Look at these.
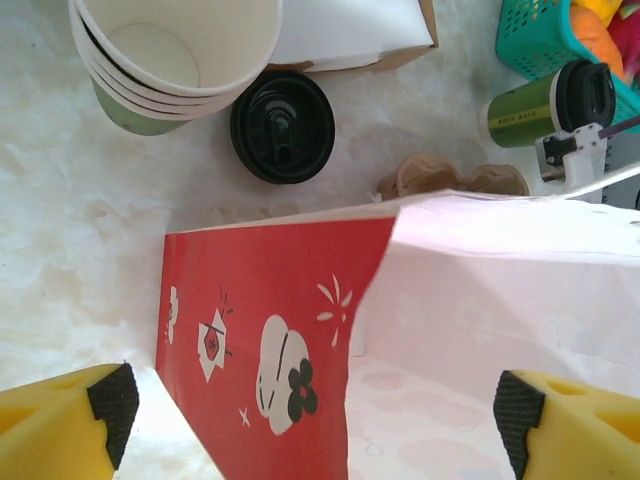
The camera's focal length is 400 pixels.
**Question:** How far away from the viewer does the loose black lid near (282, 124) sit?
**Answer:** About 334 mm

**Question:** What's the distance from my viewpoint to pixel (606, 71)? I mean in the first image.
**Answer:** About 404 mm

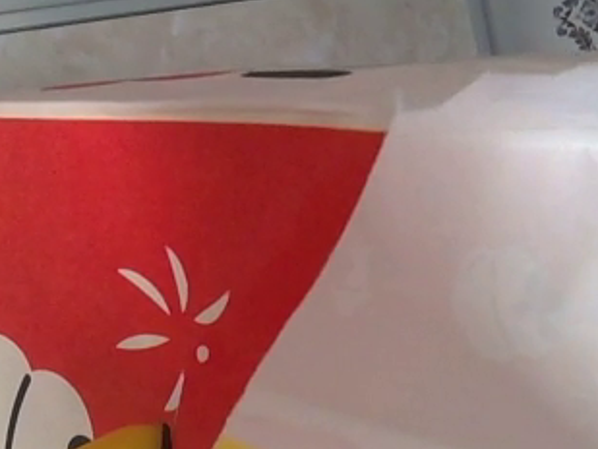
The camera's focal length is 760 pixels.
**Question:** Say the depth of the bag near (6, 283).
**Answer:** About 111 mm

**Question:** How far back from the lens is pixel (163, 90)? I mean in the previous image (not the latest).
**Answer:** About 175 mm

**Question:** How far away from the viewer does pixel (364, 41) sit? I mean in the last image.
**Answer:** About 506 mm

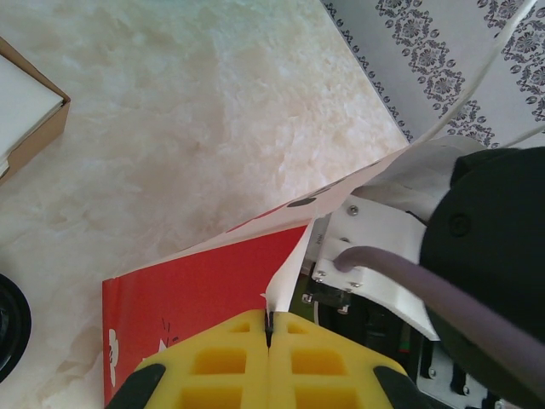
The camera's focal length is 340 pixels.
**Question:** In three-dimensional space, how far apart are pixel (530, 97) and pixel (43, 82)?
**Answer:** About 681 mm

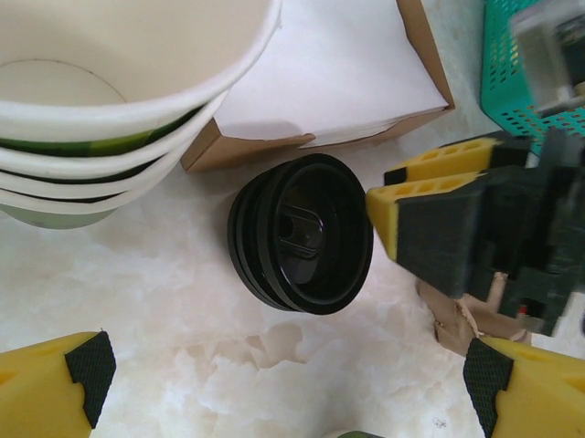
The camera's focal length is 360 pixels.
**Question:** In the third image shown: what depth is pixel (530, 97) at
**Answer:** About 550 mm

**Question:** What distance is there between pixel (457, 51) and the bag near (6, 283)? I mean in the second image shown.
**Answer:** About 491 mm

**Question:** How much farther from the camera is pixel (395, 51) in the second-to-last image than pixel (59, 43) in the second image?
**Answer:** 250 mm

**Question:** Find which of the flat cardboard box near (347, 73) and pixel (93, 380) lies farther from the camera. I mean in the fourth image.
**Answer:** The flat cardboard box near (347, 73)

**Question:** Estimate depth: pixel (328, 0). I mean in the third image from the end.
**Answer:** About 489 mm

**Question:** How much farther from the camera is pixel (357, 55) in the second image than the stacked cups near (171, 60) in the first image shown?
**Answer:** 244 mm

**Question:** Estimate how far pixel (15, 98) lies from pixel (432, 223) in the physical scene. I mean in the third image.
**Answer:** About 280 mm

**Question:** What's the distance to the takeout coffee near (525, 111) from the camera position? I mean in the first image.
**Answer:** About 433 mm

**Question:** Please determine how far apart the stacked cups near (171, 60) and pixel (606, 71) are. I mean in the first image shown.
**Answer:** About 428 mm

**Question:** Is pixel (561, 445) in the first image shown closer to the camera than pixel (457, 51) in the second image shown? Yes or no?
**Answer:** Yes

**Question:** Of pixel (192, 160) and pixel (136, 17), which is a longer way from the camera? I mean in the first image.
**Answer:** Pixel (192, 160)

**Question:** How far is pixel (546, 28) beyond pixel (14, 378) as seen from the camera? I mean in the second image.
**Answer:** About 459 mm

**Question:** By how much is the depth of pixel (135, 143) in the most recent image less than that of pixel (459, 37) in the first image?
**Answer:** 398 mm

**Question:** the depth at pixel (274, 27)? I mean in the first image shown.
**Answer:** About 184 mm

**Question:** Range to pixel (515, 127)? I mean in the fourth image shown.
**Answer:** About 411 mm

